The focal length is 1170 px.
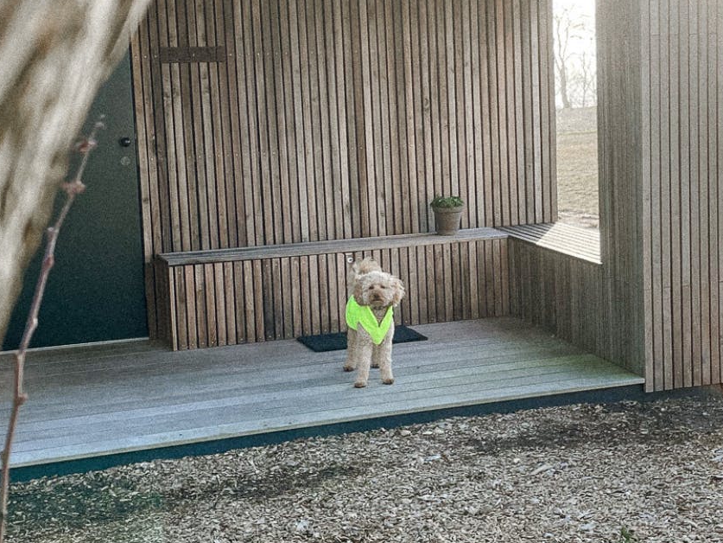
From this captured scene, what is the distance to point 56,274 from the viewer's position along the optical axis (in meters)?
7.13

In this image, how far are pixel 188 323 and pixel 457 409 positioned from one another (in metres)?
2.00

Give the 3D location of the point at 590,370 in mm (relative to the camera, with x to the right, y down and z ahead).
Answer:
(1169, 505, 5941)

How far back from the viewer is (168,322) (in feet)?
22.7

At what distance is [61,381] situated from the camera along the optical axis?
6.36m

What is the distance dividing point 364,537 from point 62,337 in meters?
3.55

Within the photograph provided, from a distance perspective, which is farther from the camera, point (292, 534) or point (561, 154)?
point (561, 154)

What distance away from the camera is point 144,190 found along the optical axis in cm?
716

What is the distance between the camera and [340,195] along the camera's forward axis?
756 cm

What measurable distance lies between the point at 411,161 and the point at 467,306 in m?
1.04

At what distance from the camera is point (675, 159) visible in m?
5.53

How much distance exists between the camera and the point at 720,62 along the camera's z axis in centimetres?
551

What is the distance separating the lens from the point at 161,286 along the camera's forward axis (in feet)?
23.4

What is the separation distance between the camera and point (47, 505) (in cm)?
475

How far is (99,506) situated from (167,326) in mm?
2433

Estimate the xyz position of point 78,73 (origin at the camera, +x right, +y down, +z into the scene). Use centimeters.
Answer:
(-10, -7, 40)

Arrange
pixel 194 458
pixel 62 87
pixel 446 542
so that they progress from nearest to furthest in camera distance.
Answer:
1. pixel 62 87
2. pixel 446 542
3. pixel 194 458

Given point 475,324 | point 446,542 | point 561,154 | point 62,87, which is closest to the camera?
point 62,87

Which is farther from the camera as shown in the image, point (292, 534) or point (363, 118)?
point (363, 118)

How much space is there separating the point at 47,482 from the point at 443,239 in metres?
3.15

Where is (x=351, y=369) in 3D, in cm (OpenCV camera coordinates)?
(-5, 52, 622)

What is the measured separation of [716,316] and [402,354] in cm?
174
